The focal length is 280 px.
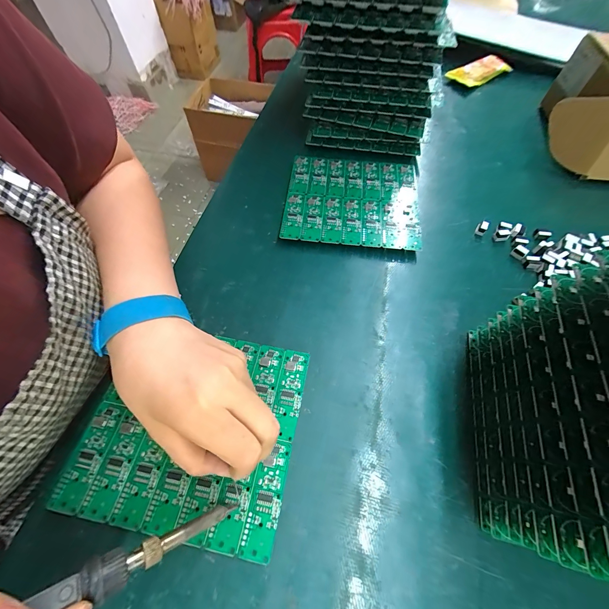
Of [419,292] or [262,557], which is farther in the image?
[419,292]

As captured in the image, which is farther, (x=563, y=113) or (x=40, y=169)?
(x=563, y=113)

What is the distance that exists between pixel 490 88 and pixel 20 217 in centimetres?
65.3

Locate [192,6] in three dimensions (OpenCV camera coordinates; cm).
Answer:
(-53.0, -141.5, 134.8)

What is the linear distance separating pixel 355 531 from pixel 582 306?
0.201 m

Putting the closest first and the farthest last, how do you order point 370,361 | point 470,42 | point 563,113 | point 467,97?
point 370,361 → point 563,113 → point 467,97 → point 470,42

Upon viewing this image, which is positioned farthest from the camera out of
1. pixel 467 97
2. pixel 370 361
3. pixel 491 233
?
pixel 467 97

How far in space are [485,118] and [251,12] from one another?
1.371 metres

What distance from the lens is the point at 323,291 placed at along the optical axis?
0.284 metres

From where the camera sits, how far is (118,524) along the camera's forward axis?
18.3 cm

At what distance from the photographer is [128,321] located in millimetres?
184

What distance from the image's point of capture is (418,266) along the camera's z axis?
306 mm

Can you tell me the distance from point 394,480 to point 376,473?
1.3 centimetres

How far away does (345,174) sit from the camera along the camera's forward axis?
1.144 feet

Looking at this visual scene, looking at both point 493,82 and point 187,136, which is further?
point 187,136

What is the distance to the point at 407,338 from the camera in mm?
262

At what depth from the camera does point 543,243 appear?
0.304 m

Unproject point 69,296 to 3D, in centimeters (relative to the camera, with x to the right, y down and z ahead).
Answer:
(-14.0, -0.5, 16.9)

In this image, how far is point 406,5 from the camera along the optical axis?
260 millimetres

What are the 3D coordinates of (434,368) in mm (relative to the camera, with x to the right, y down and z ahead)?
(113, 56, 247)

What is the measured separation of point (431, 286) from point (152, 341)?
9.96 inches

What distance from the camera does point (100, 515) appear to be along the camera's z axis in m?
0.185

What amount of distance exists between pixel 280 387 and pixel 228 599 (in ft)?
0.429
